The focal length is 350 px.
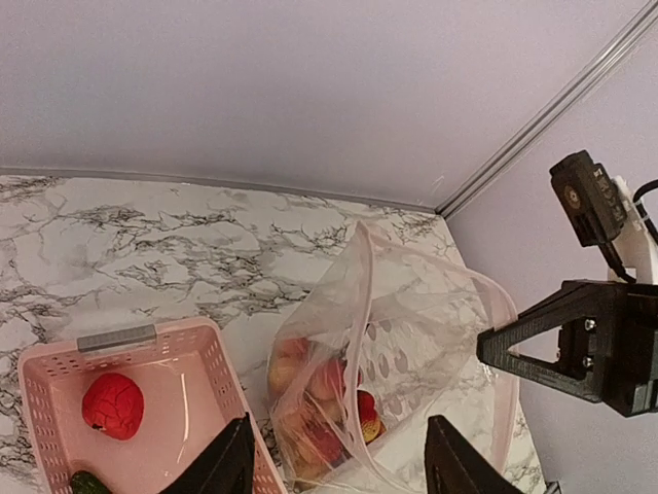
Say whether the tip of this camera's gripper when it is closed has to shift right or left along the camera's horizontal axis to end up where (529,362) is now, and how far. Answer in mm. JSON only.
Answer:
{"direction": "right", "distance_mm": 107}

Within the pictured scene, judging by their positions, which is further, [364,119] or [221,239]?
[364,119]

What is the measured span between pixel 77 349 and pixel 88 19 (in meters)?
0.36

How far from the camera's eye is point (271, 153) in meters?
0.55

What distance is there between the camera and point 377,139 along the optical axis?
0.59m

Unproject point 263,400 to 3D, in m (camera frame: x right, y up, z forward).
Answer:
(-0.088, -0.181, 0.395)

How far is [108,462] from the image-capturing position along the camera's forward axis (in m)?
0.26

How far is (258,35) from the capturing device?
367mm

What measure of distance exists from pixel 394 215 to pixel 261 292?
0.37m

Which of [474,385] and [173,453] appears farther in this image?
[474,385]

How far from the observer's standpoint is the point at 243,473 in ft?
0.27

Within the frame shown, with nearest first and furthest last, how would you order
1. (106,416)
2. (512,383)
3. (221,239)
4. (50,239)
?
(512,383) < (106,416) < (50,239) < (221,239)

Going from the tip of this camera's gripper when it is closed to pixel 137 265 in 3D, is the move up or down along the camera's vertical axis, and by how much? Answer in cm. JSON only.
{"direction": "up", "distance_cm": 3.8}

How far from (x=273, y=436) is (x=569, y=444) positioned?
2.076 ft

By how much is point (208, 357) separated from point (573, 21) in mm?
772

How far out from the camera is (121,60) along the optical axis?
327mm

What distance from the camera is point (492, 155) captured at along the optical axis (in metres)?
0.72

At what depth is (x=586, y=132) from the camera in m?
0.56

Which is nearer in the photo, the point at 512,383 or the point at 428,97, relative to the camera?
the point at 512,383

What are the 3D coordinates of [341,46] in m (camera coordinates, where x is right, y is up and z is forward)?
(0.009, 0.280, 0.414)

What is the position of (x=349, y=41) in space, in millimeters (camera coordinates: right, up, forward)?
(18, 286, 410)

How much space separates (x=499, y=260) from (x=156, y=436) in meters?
0.74

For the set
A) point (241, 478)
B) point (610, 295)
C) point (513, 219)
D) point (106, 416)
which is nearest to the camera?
point (241, 478)

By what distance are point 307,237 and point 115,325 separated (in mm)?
334

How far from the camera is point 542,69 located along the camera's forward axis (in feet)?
1.68

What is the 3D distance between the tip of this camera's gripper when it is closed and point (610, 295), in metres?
0.16

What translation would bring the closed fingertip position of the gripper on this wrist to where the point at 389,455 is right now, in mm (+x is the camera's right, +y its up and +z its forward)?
(75, -231, 337)
